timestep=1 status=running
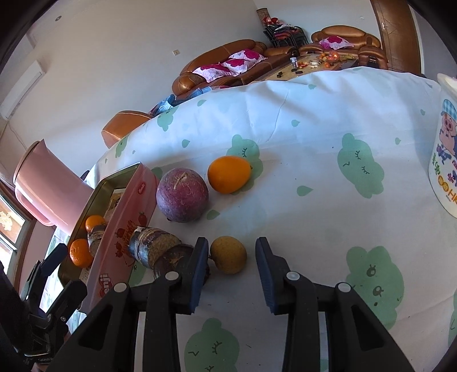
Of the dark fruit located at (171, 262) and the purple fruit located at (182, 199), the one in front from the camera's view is the dark fruit.
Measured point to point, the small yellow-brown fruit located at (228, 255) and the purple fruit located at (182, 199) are 6.1 centimeters apart.
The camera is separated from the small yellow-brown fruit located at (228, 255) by 11.2 centimeters.
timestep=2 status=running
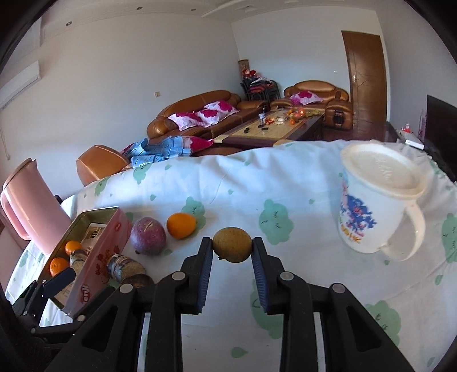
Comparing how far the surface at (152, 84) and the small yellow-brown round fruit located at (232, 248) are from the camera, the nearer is the small yellow-brown round fruit located at (232, 248).
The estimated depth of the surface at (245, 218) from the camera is 24.2 centimeters.
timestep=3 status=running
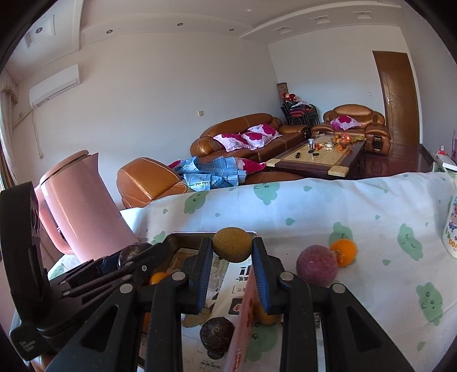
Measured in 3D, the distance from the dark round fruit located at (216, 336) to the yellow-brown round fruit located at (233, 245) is 10.1 centimeters.
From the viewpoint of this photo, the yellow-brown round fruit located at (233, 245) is 11.0 centimeters away.
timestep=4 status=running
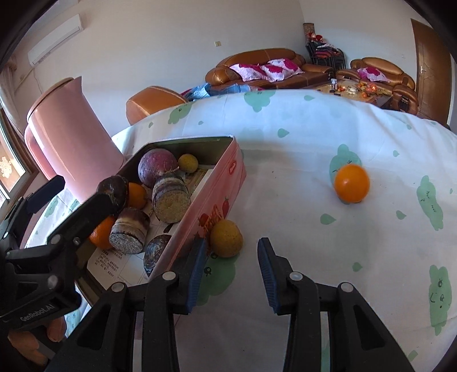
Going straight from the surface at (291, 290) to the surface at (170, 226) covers 13.8 centimeters.
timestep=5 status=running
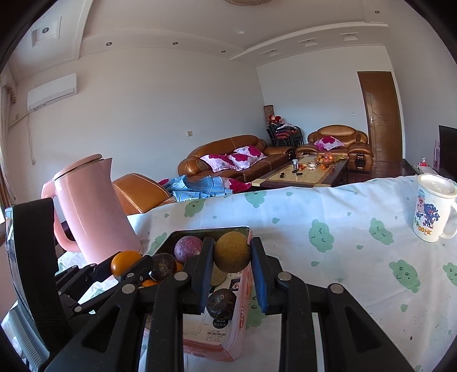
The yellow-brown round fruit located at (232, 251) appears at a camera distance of 10.5 centimeters.
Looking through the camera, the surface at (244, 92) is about 364.7 centimeters away.
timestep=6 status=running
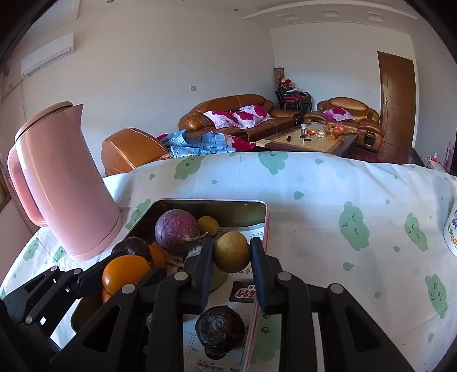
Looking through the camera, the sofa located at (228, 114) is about 226.0 centimeters away.
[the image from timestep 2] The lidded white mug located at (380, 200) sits 10.5 centimeters from the camera.
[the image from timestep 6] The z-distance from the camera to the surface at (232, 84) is 281.3 centimeters.
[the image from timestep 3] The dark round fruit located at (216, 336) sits 12.6 centimeters from the camera.
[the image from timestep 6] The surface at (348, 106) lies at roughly 256.4 centimeters from the camera.
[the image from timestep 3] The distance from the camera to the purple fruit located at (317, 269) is 15.1 centimeters.
